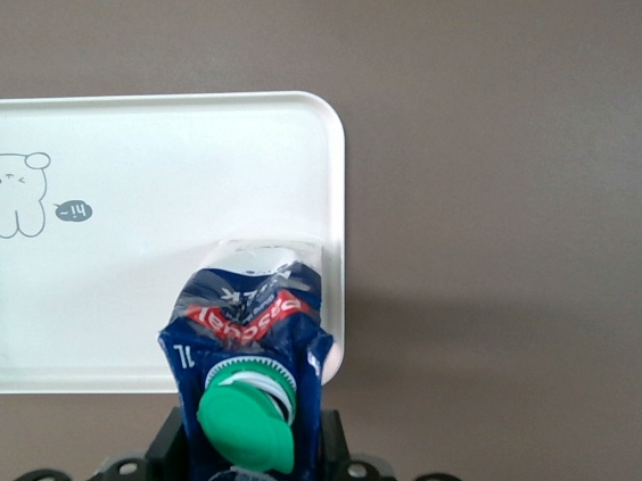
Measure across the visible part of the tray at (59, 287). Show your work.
True span ≈ 22.5 cm
Opposite edges: (130, 97), (137, 391)
Span in the image = sqrt((137 - 130)^2 + (391 - 97)^2) = 294 px
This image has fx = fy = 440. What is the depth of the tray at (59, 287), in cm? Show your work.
Depth = focal length * true span / span in the image = 440 * 22.5 / 294 = 33.7 cm
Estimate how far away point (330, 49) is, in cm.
31.1
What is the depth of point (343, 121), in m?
0.318
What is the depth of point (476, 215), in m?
0.327
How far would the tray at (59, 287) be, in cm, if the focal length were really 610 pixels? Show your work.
Depth = focal length * true span / span in the image = 610 * 22.5 / 294 = 46.7 cm
